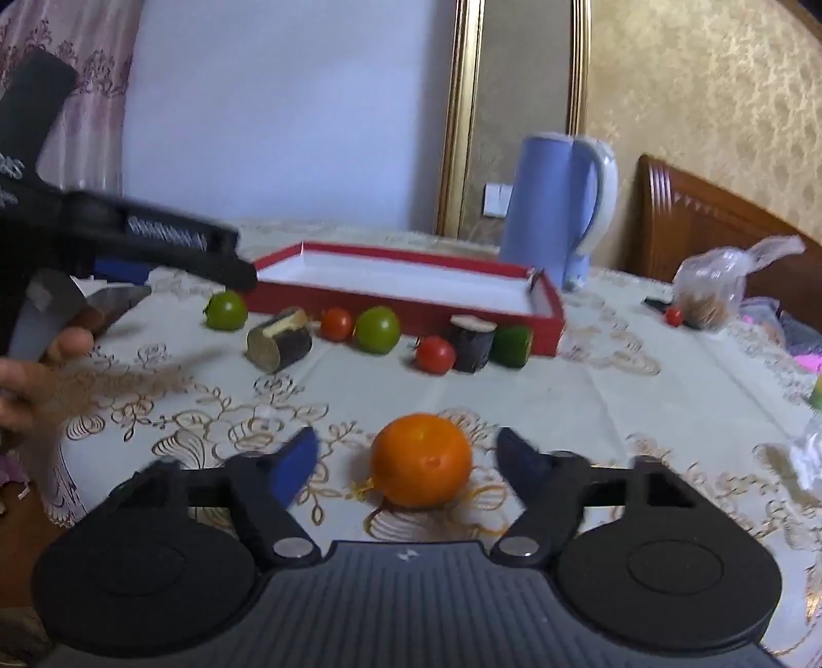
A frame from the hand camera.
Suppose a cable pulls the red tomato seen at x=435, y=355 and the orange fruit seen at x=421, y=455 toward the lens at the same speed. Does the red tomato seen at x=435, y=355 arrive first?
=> no
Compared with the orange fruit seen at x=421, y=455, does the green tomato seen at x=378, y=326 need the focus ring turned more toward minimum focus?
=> no
